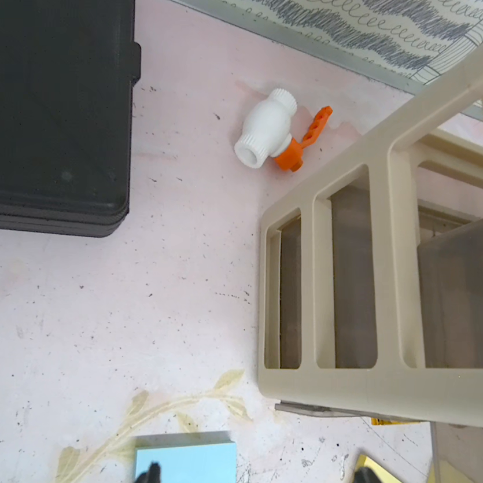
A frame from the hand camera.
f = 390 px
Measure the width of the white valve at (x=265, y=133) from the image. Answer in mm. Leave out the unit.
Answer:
46
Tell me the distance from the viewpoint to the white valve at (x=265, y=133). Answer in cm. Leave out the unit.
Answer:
35.6
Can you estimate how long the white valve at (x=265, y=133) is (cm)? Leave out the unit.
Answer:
7.5
